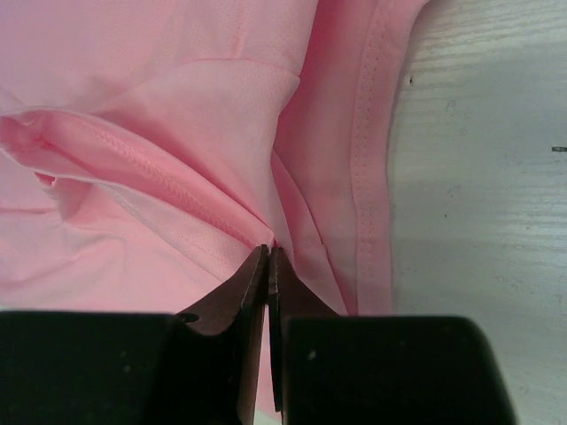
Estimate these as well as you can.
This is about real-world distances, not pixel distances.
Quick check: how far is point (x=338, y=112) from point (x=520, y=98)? 0.060 meters
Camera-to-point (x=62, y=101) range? 0.217 meters
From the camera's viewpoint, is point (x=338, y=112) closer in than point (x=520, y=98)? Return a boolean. false
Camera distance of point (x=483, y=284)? 0.130 meters
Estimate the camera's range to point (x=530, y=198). 0.115 meters
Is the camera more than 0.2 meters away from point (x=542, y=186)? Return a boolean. false
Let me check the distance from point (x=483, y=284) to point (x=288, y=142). 0.096 meters
